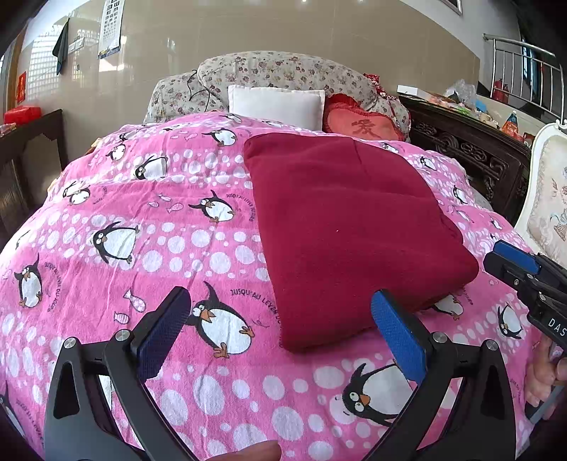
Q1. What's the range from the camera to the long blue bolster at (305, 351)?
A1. I can't answer that: there isn't a long blue bolster in the photo.

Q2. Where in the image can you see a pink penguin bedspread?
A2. (142, 227)

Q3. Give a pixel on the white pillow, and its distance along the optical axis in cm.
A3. (276, 106), 75.3 cm

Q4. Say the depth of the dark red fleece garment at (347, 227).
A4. roughly 14.8 cm

